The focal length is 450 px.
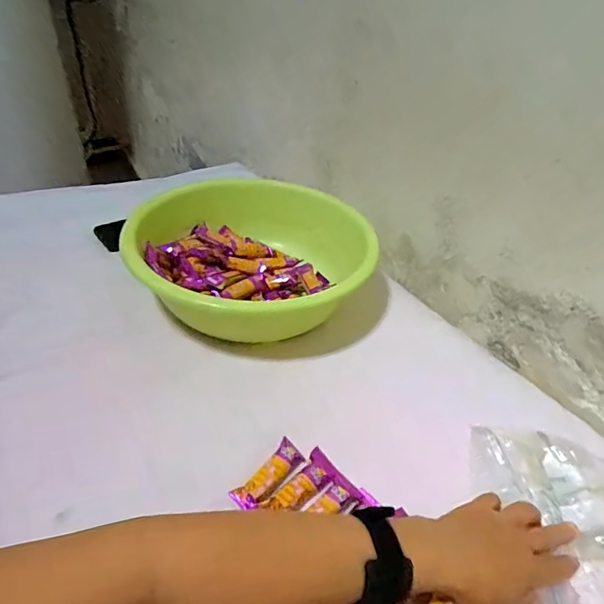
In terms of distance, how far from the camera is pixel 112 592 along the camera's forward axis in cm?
23.1

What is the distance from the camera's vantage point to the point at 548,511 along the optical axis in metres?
0.433

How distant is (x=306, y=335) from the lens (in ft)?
1.976

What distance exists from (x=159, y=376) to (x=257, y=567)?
0.342 metres

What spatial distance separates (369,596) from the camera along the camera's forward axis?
1.018ft

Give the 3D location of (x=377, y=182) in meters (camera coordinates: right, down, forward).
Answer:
(0.180, -0.285, 1.086)

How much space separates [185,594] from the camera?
0.809 ft

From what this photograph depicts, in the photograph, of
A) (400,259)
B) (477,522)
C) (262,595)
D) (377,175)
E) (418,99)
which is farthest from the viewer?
(377,175)

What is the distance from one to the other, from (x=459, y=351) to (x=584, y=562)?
31.0 centimetres

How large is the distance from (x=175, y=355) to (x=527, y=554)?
16.82 inches

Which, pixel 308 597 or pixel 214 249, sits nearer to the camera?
pixel 308 597

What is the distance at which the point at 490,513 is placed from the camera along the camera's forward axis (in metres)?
0.396

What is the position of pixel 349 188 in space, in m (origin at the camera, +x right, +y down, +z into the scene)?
(0.118, -0.280, 1.122)

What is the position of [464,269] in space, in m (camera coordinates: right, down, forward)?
(0.233, -0.046, 0.648)

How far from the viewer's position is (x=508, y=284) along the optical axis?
0.596 metres

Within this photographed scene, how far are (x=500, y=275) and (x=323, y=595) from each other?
0.457 m

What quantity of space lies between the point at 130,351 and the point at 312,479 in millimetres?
304

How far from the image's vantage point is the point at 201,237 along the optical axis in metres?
0.687

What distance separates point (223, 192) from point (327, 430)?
1.275 feet

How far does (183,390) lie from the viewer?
0.568 metres

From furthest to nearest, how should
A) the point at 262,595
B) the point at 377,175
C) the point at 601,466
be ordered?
1. the point at 377,175
2. the point at 601,466
3. the point at 262,595

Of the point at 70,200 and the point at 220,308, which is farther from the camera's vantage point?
the point at 70,200
